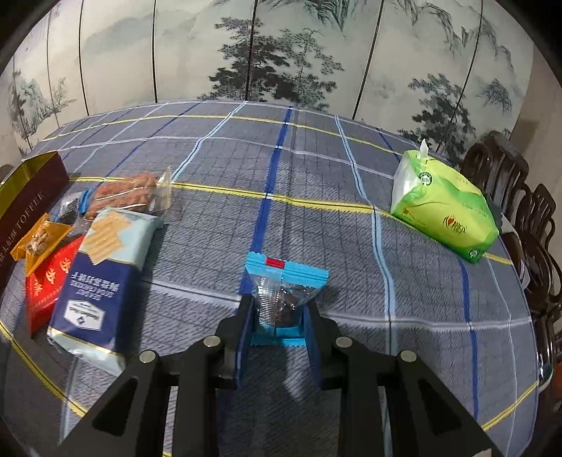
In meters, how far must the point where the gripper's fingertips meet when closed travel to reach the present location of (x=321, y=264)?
0.046

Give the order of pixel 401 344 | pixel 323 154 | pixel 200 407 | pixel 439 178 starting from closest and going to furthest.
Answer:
1. pixel 200 407
2. pixel 401 344
3. pixel 439 178
4. pixel 323 154

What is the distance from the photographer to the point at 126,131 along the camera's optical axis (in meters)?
0.293

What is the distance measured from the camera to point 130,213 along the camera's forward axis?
0.140m

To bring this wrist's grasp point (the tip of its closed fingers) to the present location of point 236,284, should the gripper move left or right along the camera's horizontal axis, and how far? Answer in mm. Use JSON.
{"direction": "left", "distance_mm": 27}

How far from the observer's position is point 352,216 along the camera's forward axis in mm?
190

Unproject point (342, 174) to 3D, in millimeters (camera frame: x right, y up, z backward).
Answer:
(79, 82, -243)

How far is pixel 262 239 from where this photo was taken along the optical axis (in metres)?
0.165

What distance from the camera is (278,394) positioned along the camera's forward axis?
97 mm

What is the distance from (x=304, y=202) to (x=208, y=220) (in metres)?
0.088

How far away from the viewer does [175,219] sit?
0.168 metres

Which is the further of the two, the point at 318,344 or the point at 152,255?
the point at 152,255

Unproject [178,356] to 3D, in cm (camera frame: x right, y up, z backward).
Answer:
(-3.7, -4.3, -6.8)

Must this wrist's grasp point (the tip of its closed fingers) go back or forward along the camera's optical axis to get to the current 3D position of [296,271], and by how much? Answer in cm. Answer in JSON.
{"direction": "back", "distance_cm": 2.3}

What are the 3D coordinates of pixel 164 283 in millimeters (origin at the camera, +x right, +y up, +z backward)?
(-76, -27, -131)

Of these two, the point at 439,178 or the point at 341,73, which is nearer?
the point at 439,178

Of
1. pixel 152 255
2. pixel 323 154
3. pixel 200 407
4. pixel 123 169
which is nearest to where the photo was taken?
pixel 200 407

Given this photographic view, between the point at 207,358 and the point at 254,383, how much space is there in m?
0.052

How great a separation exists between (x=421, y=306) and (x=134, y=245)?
0.220 m

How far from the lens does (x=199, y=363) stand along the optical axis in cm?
6.1

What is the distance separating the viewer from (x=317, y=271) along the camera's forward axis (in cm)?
10.7

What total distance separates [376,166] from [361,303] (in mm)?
225

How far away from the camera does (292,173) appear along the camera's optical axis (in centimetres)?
22.8

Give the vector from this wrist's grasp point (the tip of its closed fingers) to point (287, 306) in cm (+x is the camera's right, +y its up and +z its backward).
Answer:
(0.4, 0.5, 2.5)

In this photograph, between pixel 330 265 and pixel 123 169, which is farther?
pixel 123 169

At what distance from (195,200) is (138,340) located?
0.129 meters

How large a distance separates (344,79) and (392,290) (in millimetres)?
932
